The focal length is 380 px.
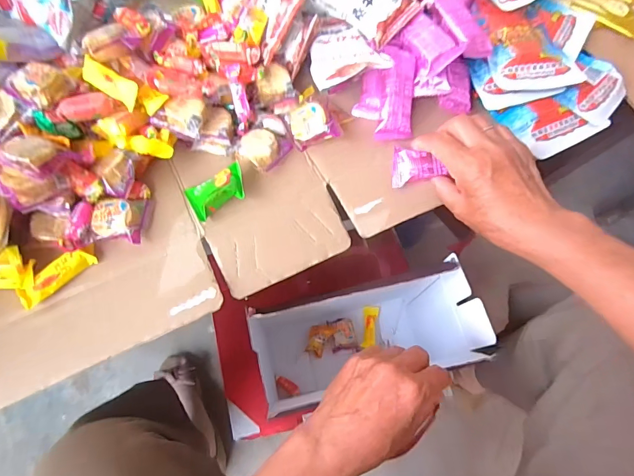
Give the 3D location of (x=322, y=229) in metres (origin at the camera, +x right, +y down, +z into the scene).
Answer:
(0.004, -0.009, 0.401)

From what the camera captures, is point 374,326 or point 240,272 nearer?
point 240,272

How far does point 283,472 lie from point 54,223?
30.4cm

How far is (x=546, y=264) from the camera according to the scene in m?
0.318

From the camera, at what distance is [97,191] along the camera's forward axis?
35.4 centimetres

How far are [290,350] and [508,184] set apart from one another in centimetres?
45.2

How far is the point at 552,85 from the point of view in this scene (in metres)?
0.439

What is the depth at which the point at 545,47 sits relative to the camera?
45.8 centimetres

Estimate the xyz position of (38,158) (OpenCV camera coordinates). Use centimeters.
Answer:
(-24.0, -6.8, 31.2)

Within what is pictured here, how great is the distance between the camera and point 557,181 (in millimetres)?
977

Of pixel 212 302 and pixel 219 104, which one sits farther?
pixel 219 104

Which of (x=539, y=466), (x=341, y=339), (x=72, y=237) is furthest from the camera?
(x=341, y=339)

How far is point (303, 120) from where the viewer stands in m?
0.406

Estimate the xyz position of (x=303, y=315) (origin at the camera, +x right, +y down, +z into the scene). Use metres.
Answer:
(-0.026, 0.137, 0.665)

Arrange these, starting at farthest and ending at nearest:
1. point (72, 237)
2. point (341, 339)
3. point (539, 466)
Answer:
point (341, 339) > point (539, 466) > point (72, 237)

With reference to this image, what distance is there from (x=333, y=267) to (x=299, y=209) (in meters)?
0.327

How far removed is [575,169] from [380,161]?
2.608ft

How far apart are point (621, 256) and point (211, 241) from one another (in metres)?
0.337

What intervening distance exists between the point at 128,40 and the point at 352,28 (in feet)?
0.784

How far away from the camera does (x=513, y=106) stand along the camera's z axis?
446 mm

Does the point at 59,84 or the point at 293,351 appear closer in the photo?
the point at 59,84

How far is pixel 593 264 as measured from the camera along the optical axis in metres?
0.297

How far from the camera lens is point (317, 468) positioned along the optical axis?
0.904ft
